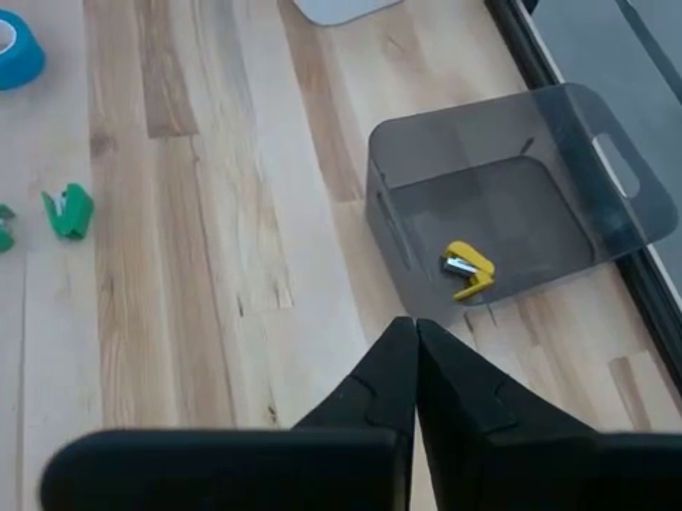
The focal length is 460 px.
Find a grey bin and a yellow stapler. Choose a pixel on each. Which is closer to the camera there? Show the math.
Grey bin: at (489, 178), depth ≈ 40.9 cm
Yellow stapler: at (466, 263), depth ≈ 35.1 cm
Compare the depths: 35.1 < 40.9
Answer: yellow stapler
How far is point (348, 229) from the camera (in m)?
0.37
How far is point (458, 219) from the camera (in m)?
0.39
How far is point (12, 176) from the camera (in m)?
0.34
